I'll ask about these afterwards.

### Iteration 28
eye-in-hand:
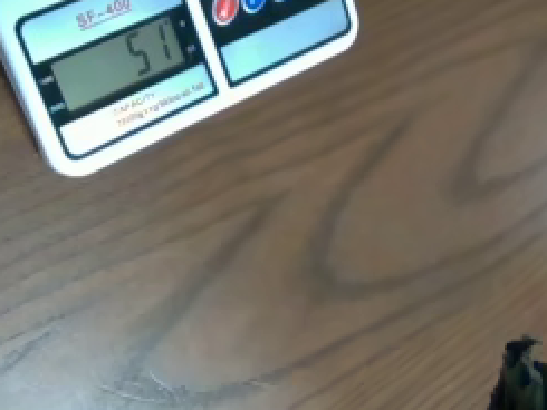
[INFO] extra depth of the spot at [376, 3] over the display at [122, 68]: 3.3 inches.
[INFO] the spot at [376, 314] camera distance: 13.8 inches.
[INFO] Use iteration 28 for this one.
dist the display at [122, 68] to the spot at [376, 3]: 5.6 inches.

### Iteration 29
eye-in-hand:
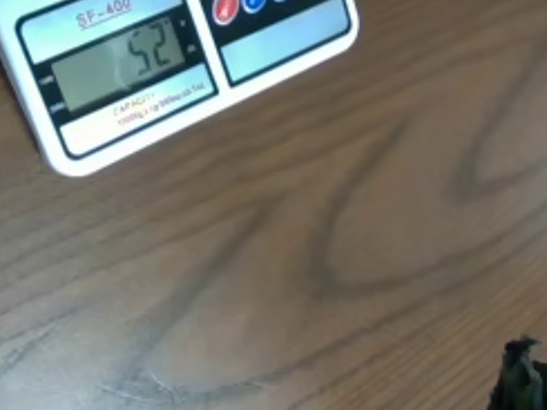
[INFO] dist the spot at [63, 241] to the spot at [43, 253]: 0.3 inches.
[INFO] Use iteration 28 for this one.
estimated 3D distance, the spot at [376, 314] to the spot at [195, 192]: 4.3 inches.
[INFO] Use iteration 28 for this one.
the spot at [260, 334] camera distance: 12.6 inches.
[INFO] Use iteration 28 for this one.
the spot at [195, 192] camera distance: 11.9 inches.
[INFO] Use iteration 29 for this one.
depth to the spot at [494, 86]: 15.2 inches.
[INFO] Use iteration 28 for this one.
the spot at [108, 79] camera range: 10.3 inches.
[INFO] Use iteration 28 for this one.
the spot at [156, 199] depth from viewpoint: 11.5 inches.
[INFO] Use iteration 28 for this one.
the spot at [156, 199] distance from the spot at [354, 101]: 4.2 inches.
